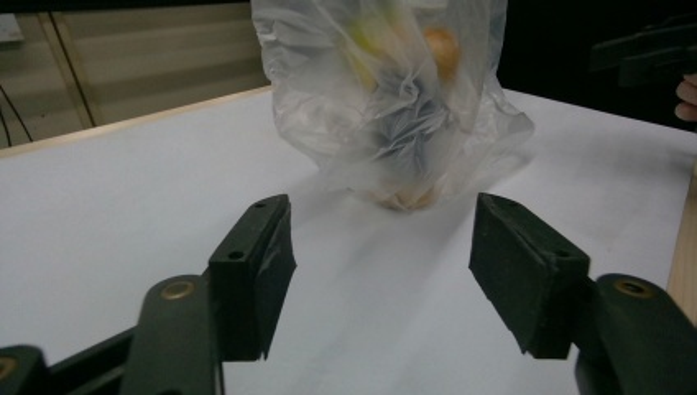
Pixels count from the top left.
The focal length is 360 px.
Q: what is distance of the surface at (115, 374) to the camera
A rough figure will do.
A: about 2 inches
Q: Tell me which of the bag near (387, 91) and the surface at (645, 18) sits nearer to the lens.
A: the bag near (387, 91)
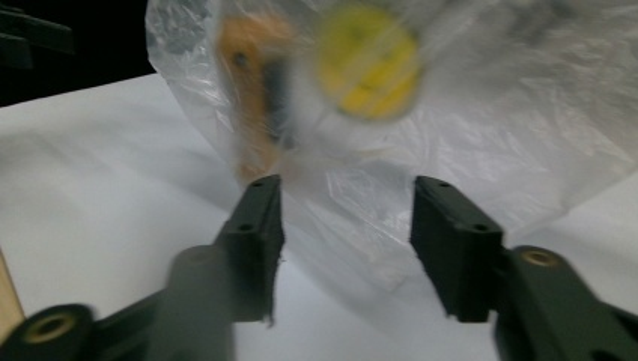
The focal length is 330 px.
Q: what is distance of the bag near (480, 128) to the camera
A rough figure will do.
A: about 7 inches
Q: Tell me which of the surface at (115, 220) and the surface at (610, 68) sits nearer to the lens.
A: the surface at (610, 68)
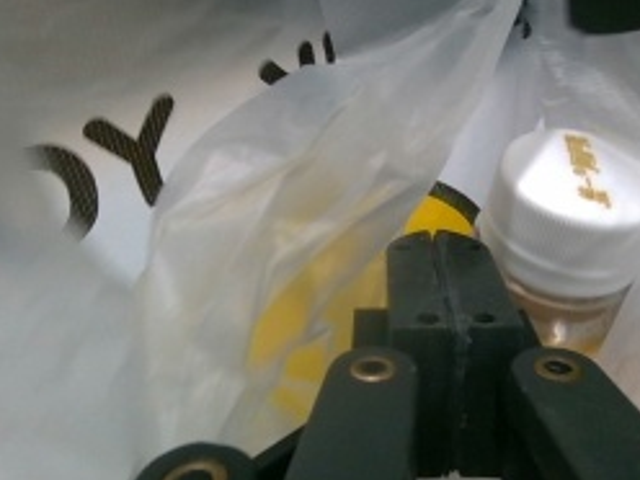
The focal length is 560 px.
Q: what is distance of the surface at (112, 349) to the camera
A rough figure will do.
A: about 11 inches
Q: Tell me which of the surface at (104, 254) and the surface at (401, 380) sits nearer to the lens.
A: the surface at (401, 380)
